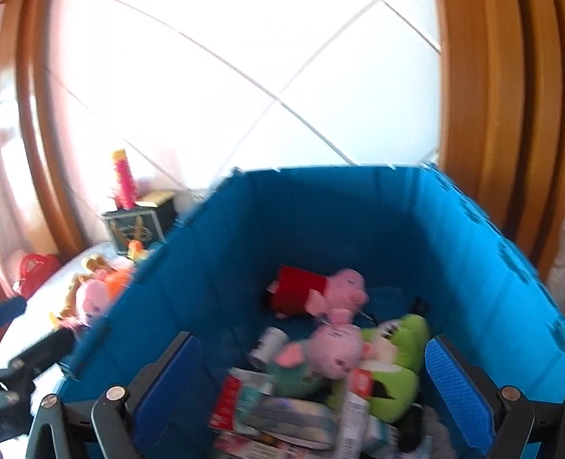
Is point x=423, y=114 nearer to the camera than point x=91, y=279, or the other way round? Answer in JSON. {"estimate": "point x=91, y=279"}
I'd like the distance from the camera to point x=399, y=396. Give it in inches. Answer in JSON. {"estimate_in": 10.8}
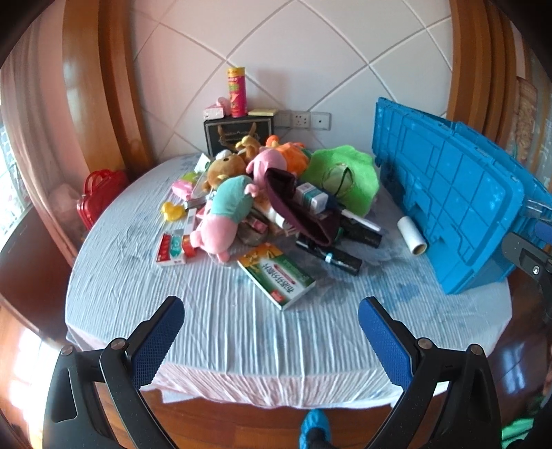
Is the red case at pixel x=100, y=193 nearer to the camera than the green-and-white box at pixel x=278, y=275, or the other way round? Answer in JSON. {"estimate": "green-and-white box"}
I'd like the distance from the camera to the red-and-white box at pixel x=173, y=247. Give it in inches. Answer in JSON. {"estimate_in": 18.2}
